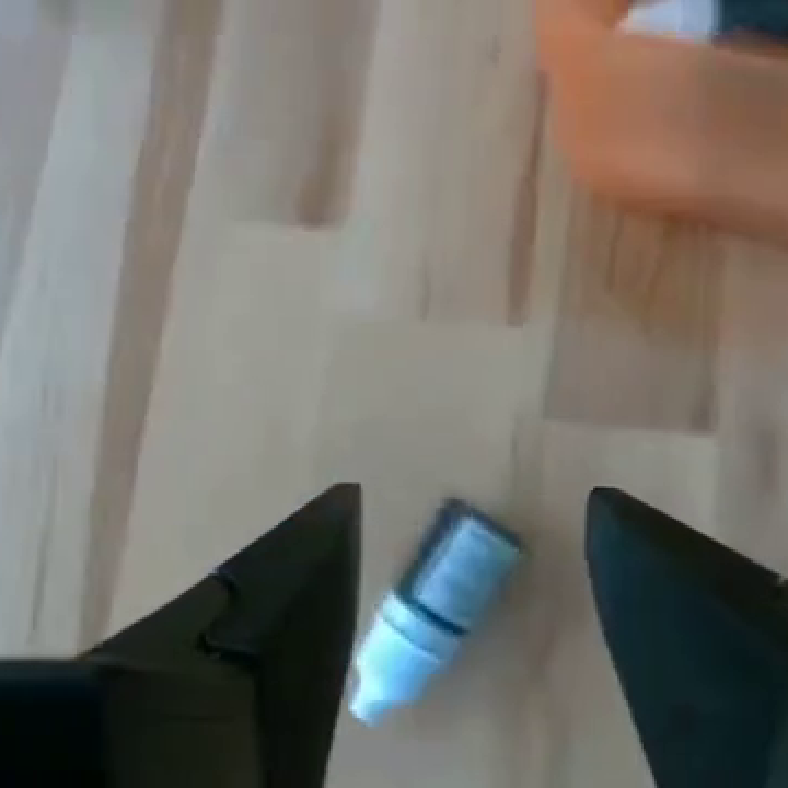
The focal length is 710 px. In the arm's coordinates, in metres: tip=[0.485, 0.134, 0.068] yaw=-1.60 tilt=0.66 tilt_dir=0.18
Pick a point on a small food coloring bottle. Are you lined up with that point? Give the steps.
Small food coloring bottle: at (441, 596)
Going straight down, the gripper lands at: (502, 548)
Error right in the picture: about -0.013 m
Error up in the picture: about -0.009 m
Picture right, in the arm's axes = (cos(yaw), sin(yaw)) = (cos(-1.60), sin(-1.60)) = (-0.029, -1.000)
Picture up, in the arm's axes = (-sin(yaw), cos(yaw)) = (1.000, -0.029)
Move = error right * picture right + error up * picture up = -0.013 * (-0.029, -1.000) + (-0.009) * (1.000, -0.029) = (-0.009, 0.013) m
New position = tip + move = (0.485, 0.134) + (-0.009, 0.013) = (0.476, 0.147) m
Distance to move = sqrt((-0.009)^2 + 0.013^2) = 0.016 m
Lined up (within 0.02 m)? 0.016 < 0.02, so yes
